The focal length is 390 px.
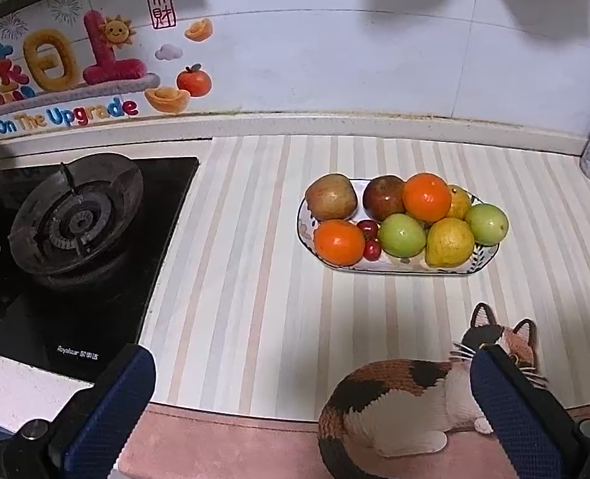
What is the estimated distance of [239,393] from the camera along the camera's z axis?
405 mm

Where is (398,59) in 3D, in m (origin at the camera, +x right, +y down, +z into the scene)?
(0.161, -0.284, 0.547)

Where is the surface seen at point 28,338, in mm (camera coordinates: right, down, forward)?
(-385, 143, 445)

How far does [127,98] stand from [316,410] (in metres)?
0.615

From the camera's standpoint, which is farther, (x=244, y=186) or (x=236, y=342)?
(x=244, y=186)

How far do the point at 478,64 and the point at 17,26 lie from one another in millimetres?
825

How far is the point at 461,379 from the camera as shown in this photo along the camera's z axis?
39.4 cm

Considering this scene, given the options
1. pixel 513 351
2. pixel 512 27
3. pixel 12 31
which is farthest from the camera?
pixel 12 31

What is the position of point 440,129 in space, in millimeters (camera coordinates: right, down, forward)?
(259, -197, 632)

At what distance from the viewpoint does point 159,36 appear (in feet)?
1.763

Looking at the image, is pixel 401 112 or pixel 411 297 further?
pixel 401 112

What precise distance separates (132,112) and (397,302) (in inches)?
22.97

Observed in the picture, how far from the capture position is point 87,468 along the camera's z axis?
6.9cm

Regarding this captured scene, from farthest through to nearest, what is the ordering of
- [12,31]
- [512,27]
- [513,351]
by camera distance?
[12,31] → [512,27] → [513,351]

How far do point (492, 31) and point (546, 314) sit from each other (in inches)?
16.89

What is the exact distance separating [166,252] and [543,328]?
1.737 ft

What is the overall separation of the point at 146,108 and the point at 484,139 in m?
0.634

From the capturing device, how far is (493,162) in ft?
2.009

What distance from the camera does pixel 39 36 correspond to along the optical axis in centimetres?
51.8

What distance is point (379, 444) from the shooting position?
358 millimetres

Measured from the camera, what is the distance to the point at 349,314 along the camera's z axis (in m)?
0.459

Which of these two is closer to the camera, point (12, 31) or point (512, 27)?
point (512, 27)

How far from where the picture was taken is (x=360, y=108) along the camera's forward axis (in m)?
0.635
